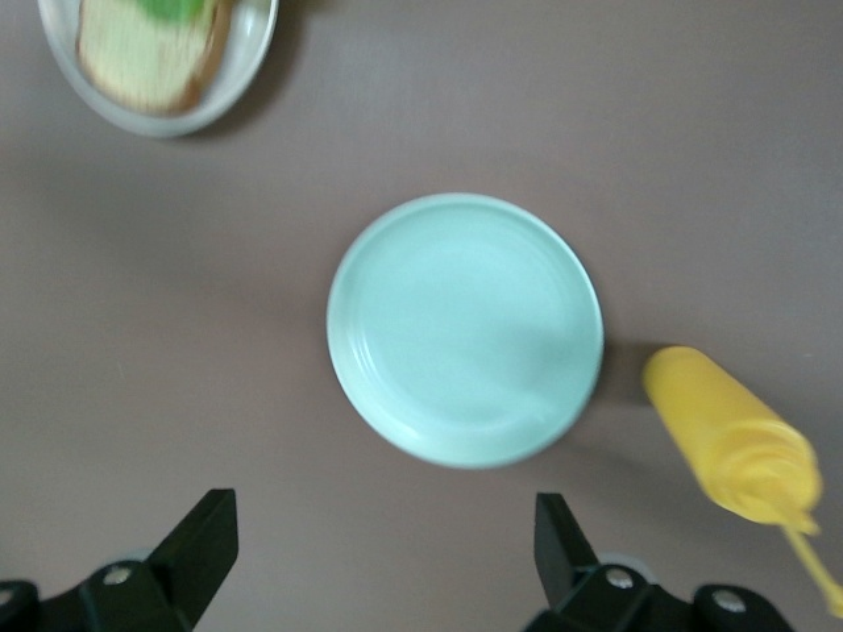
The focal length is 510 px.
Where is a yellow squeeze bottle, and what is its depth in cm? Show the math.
Pixel: (731, 431)
Edge pixels: (726, 509), (798, 432)
Apparent size = √((798 − 726)² + (509 − 432)²) = 105 px
Physical size ≈ 4.7 cm
Depth = focal length × physical size / apparent size = 510 × 4.7 / 105 = 22.8 cm
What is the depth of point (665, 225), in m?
0.34
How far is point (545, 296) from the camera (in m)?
0.36
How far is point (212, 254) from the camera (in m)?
0.43
